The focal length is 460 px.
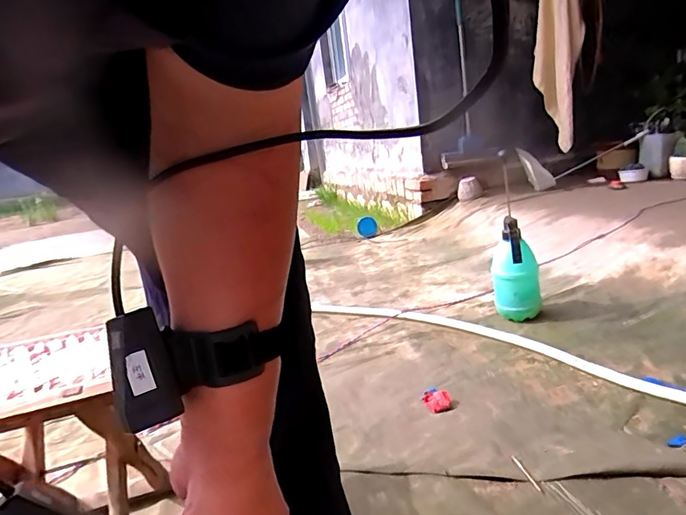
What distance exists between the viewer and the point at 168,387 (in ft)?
0.953

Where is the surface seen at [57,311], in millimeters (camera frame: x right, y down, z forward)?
(-1175, 226, 2030)

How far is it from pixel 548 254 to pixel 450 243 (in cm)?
53.2

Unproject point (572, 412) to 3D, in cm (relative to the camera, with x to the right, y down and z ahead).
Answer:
(41.2, 27.7, 78.9)

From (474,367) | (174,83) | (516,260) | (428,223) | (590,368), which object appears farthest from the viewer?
(428,223)

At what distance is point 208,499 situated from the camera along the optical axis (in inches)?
11.72

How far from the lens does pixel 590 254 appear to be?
1480 mm

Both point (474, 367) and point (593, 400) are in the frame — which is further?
point (474, 367)

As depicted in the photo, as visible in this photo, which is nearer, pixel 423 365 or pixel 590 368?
pixel 590 368

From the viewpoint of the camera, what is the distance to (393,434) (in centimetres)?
85.5

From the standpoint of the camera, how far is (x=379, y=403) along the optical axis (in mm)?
981

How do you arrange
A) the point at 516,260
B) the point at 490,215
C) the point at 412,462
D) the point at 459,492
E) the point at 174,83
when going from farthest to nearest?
the point at 490,215, the point at 516,260, the point at 412,462, the point at 459,492, the point at 174,83

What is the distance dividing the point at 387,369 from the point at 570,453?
0.487m

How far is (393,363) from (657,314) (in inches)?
26.01

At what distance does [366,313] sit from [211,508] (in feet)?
3.863

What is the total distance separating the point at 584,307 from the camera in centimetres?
121.8

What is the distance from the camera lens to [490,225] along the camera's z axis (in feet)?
7.292

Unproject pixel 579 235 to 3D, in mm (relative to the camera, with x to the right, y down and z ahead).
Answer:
(908, -82, 1687)

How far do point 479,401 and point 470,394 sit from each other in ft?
0.099

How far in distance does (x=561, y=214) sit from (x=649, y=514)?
4.936 feet

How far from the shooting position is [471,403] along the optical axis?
2.878ft

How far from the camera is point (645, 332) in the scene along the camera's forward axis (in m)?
1.016

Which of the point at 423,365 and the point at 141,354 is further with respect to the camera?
the point at 423,365
